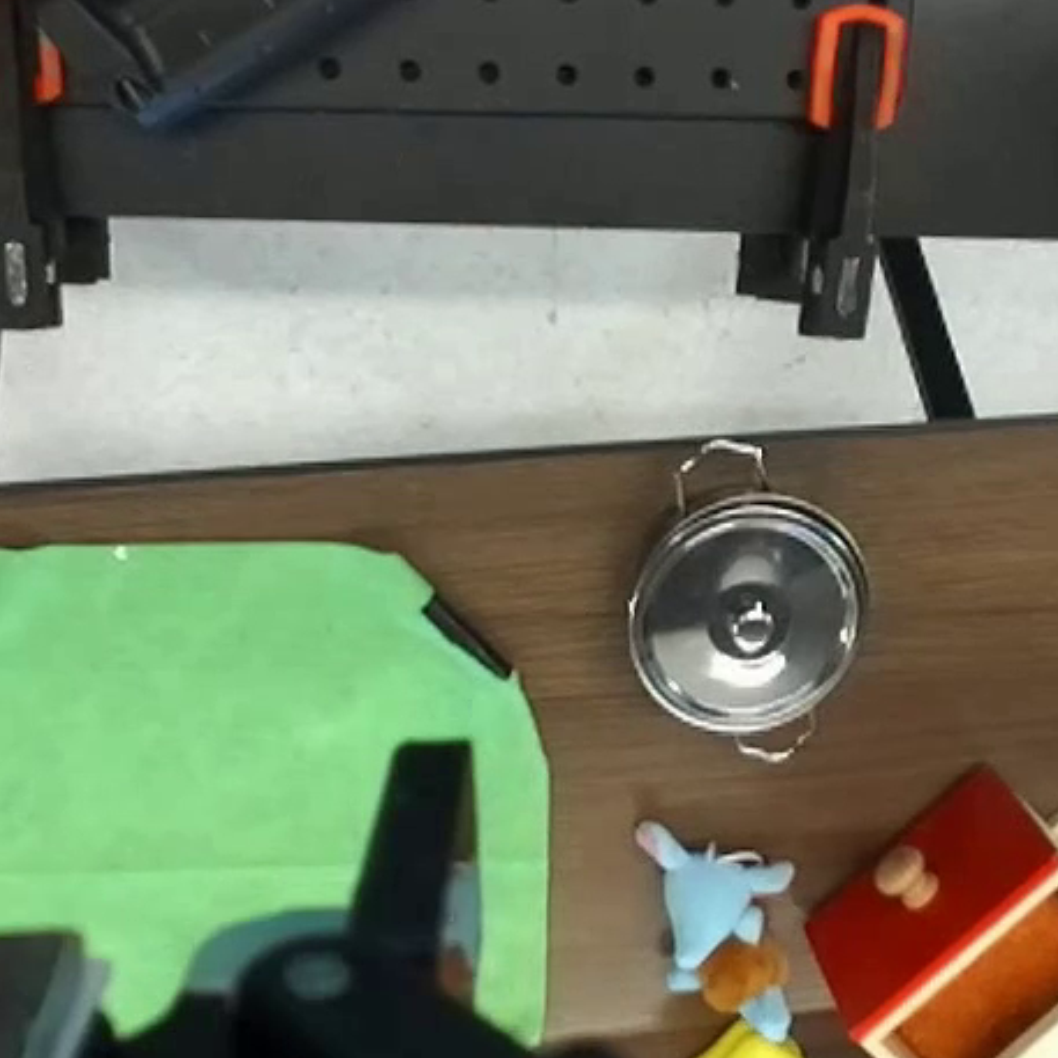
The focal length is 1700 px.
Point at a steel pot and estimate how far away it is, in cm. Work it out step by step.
Pixel: (755, 591)
Opposite edges: (683, 718), (800, 500)
Apparent size = √((800 - 683)² + (718 - 500)²) = 247 px
Physical size ≈ 10.0 cm
Depth = focal length · physical size / apparent size = 1700 · 10.0 / 247 = 68.8 cm
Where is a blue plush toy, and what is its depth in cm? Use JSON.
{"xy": [714, 887], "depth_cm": 72.1}
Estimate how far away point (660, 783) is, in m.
0.735
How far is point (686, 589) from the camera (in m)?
0.667
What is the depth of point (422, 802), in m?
0.140
